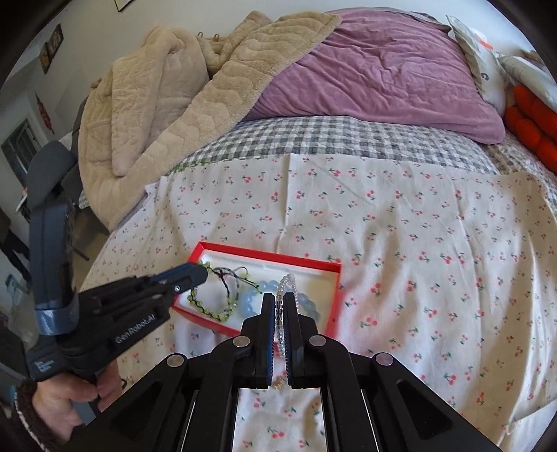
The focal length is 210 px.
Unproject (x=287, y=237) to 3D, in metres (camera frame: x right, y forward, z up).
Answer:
(0.011, 0.295, 0.010)

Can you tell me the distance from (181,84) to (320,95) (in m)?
0.518

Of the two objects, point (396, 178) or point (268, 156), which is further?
point (268, 156)

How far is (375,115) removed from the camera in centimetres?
42.0

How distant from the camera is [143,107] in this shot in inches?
18.55

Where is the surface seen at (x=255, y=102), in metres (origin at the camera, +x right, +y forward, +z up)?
(-0.063, 0.466, 0.369)

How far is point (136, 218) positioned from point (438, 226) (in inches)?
23.81

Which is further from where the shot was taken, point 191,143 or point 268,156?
point 191,143

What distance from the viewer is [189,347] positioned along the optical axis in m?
0.229

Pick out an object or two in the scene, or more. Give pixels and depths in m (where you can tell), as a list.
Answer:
- green bead bracelet (212, 311)
- blue bead bracelet (308, 304)
- red jewelry box (268, 258): 0.238 m
- clear bead bracelet (281, 313)

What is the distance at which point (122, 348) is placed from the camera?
87 millimetres

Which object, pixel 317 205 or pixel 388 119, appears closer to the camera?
pixel 317 205

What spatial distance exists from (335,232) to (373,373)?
230 mm

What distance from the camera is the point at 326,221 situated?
11.70 inches

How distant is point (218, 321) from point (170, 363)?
6.05 inches

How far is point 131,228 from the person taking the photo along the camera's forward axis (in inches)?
16.80

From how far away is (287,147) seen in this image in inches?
14.70

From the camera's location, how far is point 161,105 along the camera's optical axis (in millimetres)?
534
